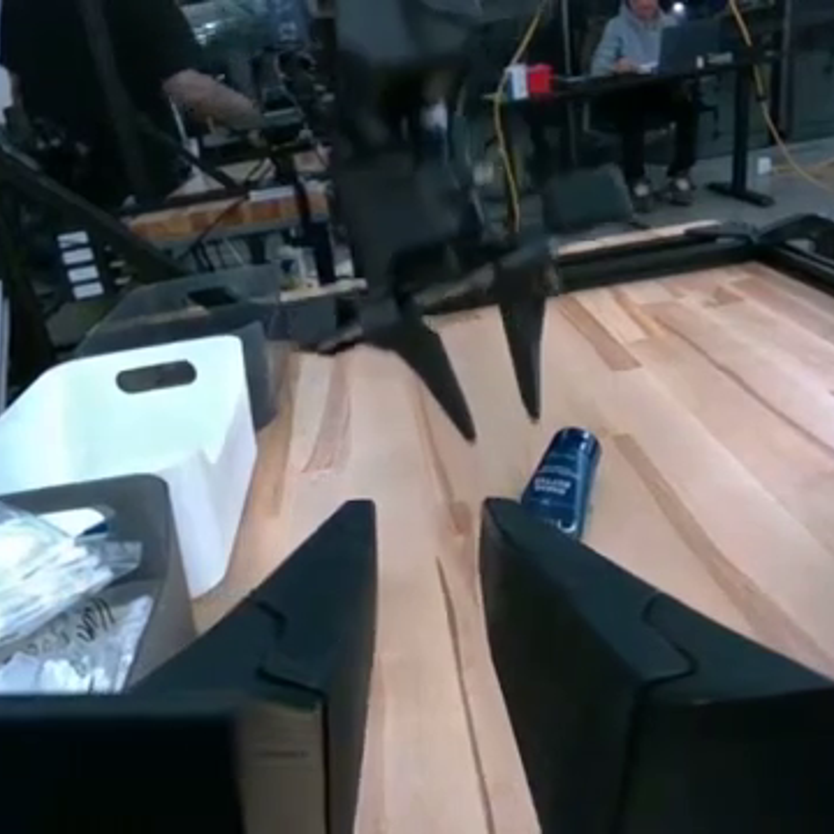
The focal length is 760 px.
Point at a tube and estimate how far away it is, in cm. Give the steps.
Position in the image: (564, 480)
Edges: (540, 463), (592, 489)
Apparent size = √((592 − 540)² + (489 − 463)²) = 58 px
Actual size ≈ 3.0 cm
Distance from the camera = focal length × actual size / apparent size = 760 × 3.0 / 58 = 39.3 cm
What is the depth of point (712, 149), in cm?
419.9
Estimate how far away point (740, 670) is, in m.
0.061
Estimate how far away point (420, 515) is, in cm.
42.8
